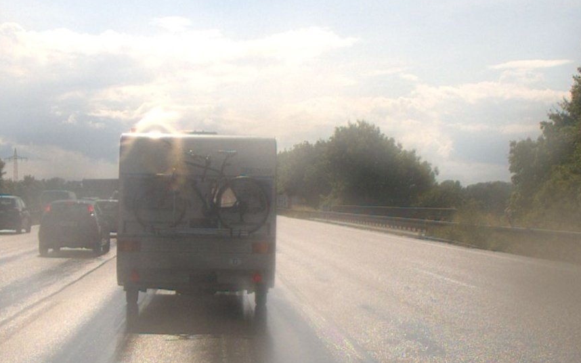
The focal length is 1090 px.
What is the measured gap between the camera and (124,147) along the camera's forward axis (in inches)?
571

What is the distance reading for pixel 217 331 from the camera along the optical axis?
14452mm

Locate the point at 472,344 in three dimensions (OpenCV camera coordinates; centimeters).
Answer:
(199, 169, 1206)

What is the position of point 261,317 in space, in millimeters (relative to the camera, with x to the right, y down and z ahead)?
(-386, 1704, 14374)

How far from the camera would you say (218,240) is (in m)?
14.4

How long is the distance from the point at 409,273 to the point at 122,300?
35.2 feet

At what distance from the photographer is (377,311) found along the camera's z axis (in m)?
15.4

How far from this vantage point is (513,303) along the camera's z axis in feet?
55.8

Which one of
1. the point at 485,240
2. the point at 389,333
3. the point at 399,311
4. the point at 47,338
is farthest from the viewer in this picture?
the point at 485,240

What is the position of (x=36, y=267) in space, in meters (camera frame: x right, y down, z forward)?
(-5.81, 1.86, 24.68)

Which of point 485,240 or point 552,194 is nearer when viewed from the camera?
point 485,240

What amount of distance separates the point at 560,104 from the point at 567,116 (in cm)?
67

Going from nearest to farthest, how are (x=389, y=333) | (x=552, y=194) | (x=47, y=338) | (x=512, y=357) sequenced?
(x=512, y=357)
(x=47, y=338)
(x=389, y=333)
(x=552, y=194)

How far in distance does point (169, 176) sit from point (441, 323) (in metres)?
3.96

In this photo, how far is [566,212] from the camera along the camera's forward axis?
41.8 meters

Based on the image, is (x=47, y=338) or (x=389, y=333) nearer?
(x=47, y=338)

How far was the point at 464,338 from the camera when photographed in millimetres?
12550

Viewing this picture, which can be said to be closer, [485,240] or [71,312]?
[71,312]

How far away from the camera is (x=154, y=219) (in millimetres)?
14358

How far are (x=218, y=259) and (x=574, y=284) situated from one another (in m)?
9.52

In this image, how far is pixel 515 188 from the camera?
63.0m

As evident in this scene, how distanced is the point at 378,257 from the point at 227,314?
55.0ft

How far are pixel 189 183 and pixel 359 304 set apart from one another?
367cm
